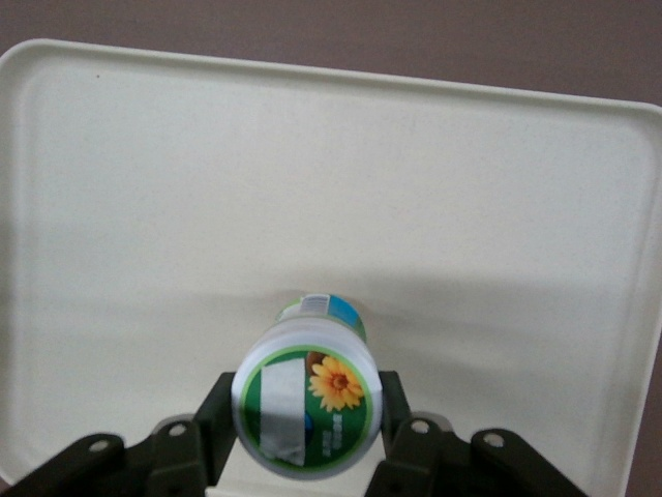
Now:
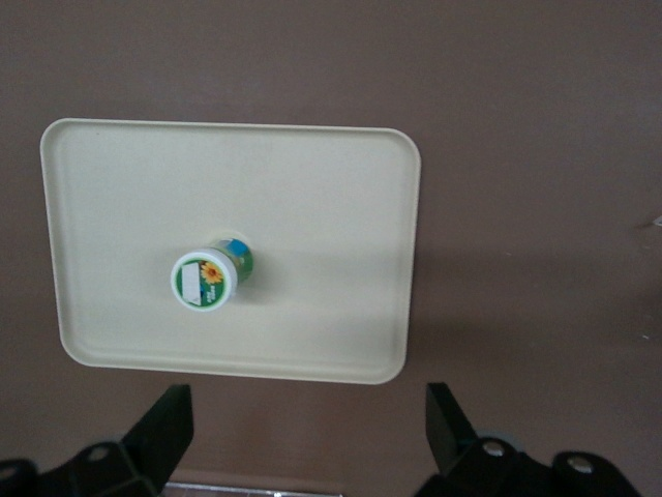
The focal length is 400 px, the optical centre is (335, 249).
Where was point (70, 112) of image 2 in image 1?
[53, 33]
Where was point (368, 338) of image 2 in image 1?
hidden
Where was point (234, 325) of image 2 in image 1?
hidden
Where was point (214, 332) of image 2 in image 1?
hidden
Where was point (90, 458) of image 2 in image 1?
on the gripper
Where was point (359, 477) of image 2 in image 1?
out of view
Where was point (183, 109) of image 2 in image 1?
[260, 43]
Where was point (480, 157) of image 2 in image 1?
out of view
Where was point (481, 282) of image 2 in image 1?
out of view
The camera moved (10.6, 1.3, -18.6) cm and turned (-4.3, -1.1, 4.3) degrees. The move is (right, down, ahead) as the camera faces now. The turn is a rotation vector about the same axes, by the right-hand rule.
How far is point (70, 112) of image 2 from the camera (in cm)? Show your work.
Same point in image 1: (53, 33)
Lens distortion: small
With the camera's turn undone = (53, 33) rotated by (4.3, 1.1, -4.3) degrees = (36, 19)
Disparity in y = 19 - 112 = -93 px
Pixels from centre = 19 - 249 = -230 px
Depth = (focal length · move down - pixels from centre · move ahead) / disparity = (400 · 1.3 - (-230) · (-18.6)) / (-93) = (520 - 4278) / (-93) = -3758 / (-93) = 40.4 cm
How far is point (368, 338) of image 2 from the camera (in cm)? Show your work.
Same point in image 1: hidden, so can't triangulate
Depth by eye ≈ 43.2 cm
